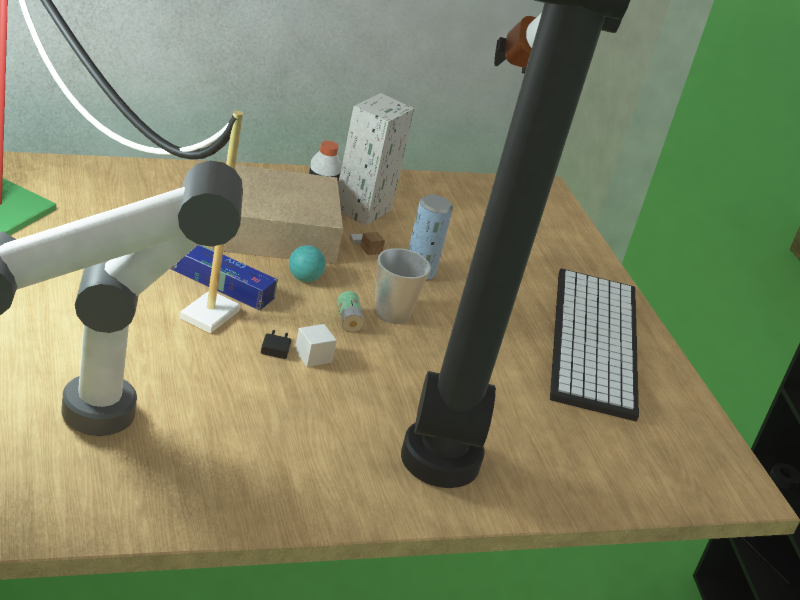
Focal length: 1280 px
d(the box at (373,157), the can at (431,229)) - 0.18 metres
the box at (373,157) z distance from camera - 2.10 metres
the can at (431,229) camera depth - 2.00 metres
the ball at (307,263) z distance from camera - 1.95 metres
the point at (13,224) z distance from camera - 1.94 metres
estimated depth of the point at (0,119) - 1.89 metres
the point at (631,415) → the ball at (307,263) length - 0.53 metres
est. distance the point at (174,67) to the point at (13,224) - 0.49 metres
